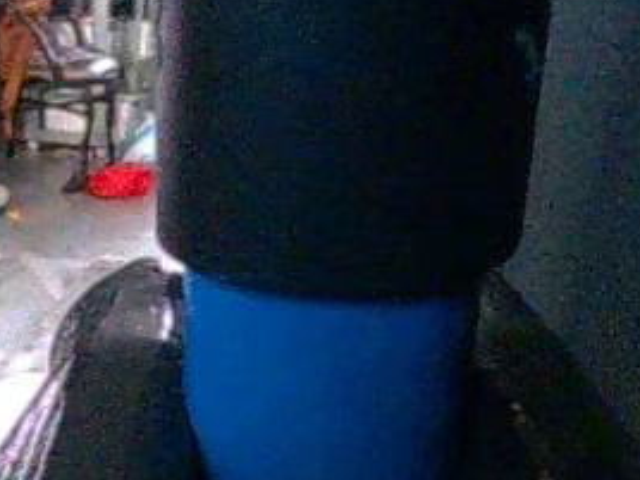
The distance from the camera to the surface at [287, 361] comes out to 2.5 inches.
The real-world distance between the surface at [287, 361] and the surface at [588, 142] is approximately 18.4 inches.
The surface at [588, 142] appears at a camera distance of 19.9 inches.
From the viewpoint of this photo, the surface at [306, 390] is 2.5 inches away.
